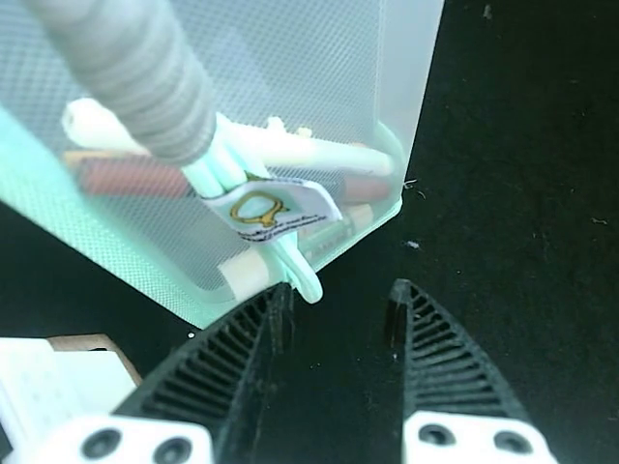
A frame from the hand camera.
Q1. The spot at column 423, row 326 vs the spot at column 282, row 320: is the first one farther from the camera? True or false?
A1. false

Q2. Quick one: how much further out is the spot at column 529, row 249 than the spot at column 267, row 300?
A2. around 0.117 m

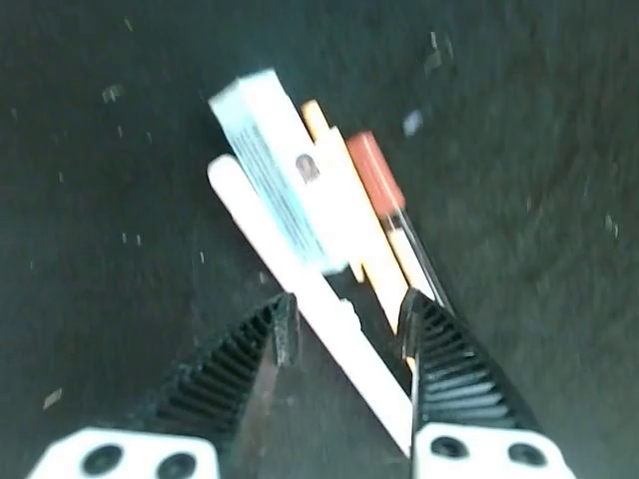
Q3. Quick one: how much further out is the spot at column 178, row 321 than the spot at column 315, row 231?
A3. around 0.024 m

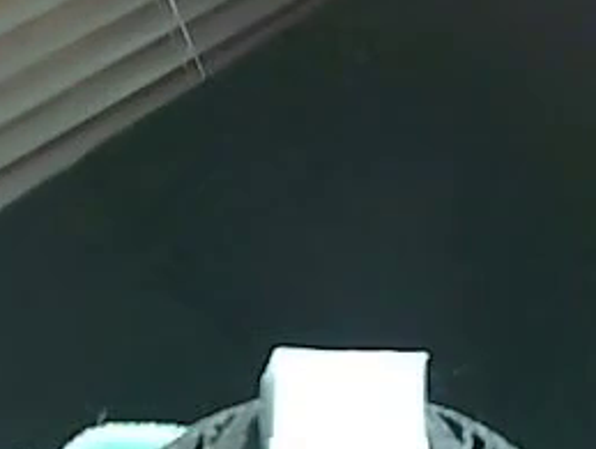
Q4. Quick one: how much further out is the spot at column 311, row 139 than the spot at column 132, row 397?
A4. around 0.101 m

